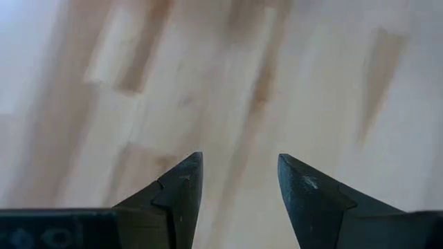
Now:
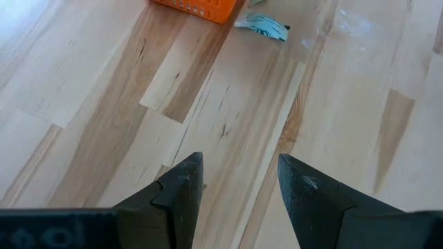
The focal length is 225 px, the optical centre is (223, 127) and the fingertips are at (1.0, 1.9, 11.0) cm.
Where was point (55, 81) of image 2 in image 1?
out of view
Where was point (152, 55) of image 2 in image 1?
[92, 21]
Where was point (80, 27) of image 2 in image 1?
out of view
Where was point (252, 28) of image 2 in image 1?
out of view
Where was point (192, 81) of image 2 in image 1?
[144, 46]
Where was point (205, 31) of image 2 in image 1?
out of view
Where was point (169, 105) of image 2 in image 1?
[122, 75]
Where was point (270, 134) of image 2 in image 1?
[240, 95]
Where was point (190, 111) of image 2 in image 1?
[146, 80]
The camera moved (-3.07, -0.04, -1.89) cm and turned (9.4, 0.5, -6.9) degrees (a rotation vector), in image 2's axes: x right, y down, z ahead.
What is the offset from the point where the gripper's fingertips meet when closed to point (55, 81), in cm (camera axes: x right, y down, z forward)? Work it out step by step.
In image 1: out of view, so can't triangulate
Depth ≈ 19.6 cm
Right of the camera ≈ -14.8 cm
Down from the camera ≈ -4.0 cm
Offset = (right, down, depth) - fingertips = (-14.8, -4.0, 19.6) - (1.0, 1.9, 11.0) = (-15.8, -5.9, 8.6) cm
Is that point where the fingertips would close? no
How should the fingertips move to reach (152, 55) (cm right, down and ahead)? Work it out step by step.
In image 1: (92, 21)
Lens distortion: small
Corrected for the turn = (92, 21) rotated by (-9.4, -0.5, 6.9) degrees = (109, 49)
Disparity in x = 109 - 152 = -43 px
Pixels from centre = 109 - 223 = -114 px
Depth = (focal length · move right - pixels from centre · move ahead) / disparity = (225 · (-3.07) - (-114) · (-1.89)) / (-43) = (-690.75 - 215.46) / (-43) = -906.21 / (-43) = 21.1 cm
Right of the camera = (x - centre x) · depth / focal length = (152 - 223) · 21.1 / 225 = -6.7 cm
Down from the camera = (y - centre y) · depth / focal length = (55 - 127) · 21.1 / 225 = -6.8 cm
Offset = (right, down, depth) - fingertips = (-6.7, -6.8, 21.1) - (1.0, 1.9, 11.0) = (-7.7, -8.7, 10.1) cm
Is that point where the fingertips would close? no
